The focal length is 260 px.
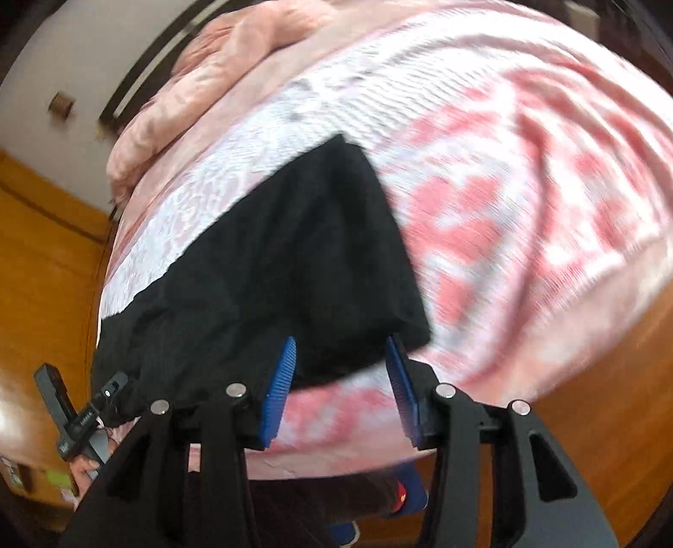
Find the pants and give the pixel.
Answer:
(295,262)

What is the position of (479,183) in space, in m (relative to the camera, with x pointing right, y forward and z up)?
(0.102, 0.159, 0.066)

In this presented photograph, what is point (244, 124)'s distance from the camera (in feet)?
1.416

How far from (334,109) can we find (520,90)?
22.5 cm

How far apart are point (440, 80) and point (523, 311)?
25.4cm

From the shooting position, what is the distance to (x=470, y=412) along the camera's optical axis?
0.061m

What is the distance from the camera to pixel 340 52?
364 millimetres

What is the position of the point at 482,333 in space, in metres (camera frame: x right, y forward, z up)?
(0.079, 0.123, -0.032)

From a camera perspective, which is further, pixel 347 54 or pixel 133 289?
pixel 133 289

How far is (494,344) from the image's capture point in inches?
4.72

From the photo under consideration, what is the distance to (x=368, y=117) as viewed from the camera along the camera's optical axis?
0.247 metres

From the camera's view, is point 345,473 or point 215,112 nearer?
point 345,473

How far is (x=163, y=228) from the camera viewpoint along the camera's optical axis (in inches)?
18.27

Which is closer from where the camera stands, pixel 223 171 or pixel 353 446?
pixel 353 446

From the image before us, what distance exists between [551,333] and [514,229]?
2.65 inches

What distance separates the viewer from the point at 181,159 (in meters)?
0.628

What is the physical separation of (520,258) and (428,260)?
6.0cm

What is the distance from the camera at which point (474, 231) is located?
15.1 centimetres
